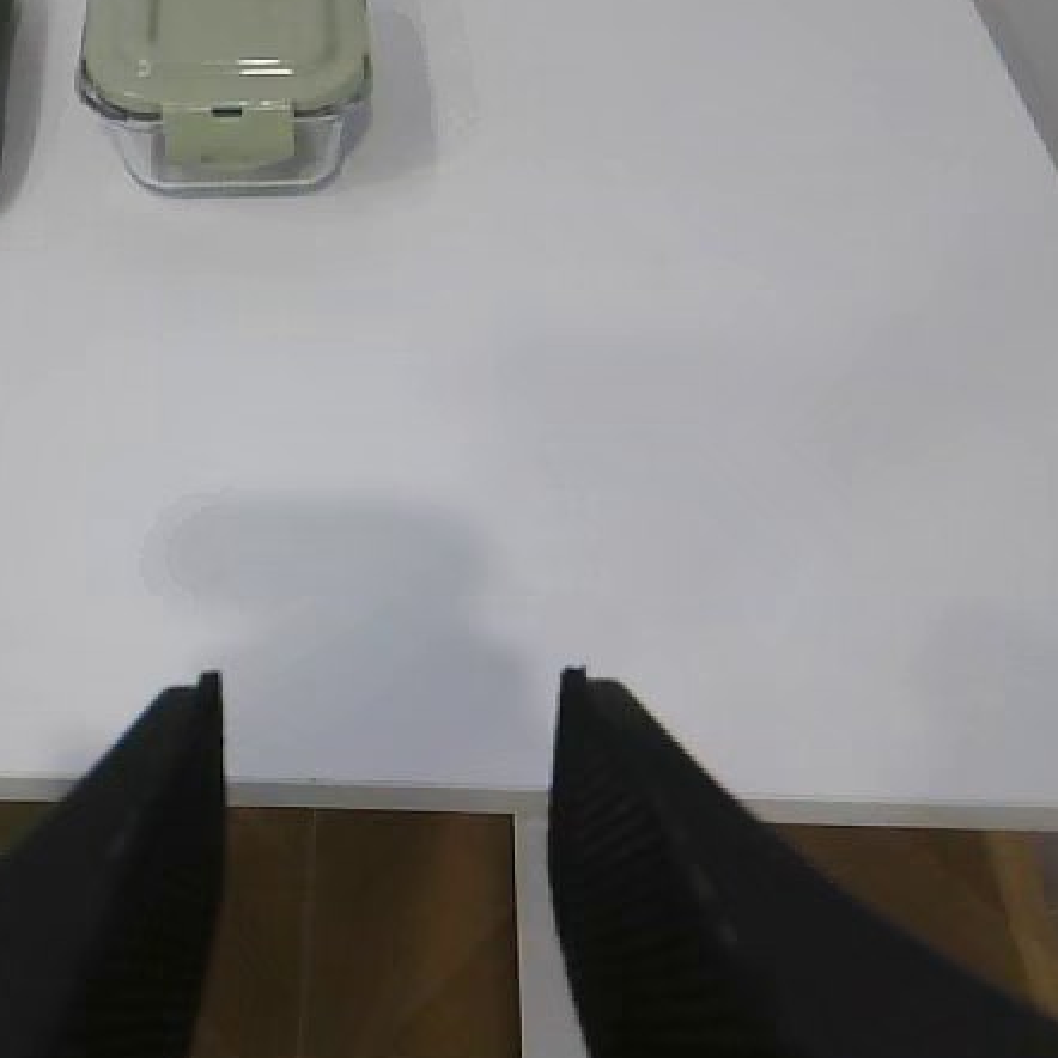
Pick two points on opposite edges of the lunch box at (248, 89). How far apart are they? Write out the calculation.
Physical span ≈ 10.5 cm
Edge pixels: (77, 89), (372, 89)
Span in pixels = 372 - 77 = 295 px
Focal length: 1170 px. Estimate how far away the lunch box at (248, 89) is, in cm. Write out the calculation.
Depth = focal length · physical span / span in pixels = 1170 · 10.5 / 295 = 41.6 cm
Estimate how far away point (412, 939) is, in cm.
101.6
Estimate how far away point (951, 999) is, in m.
0.067
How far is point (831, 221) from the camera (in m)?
0.466
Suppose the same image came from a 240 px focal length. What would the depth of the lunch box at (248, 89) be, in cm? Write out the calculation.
Depth = focal length · physical span / span in pixels = 240 · 10.5 / 295 = 8.5 cm
